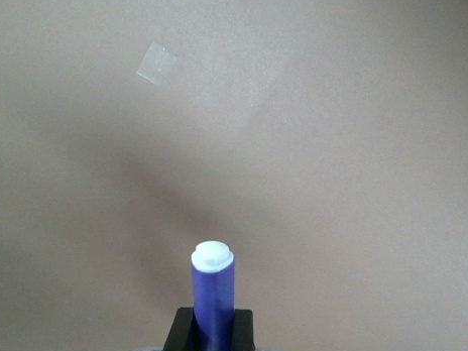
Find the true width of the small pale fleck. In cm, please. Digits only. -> 2.5
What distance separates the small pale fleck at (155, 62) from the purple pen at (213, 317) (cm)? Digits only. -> 25.4
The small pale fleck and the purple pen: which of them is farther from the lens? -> small pale fleck
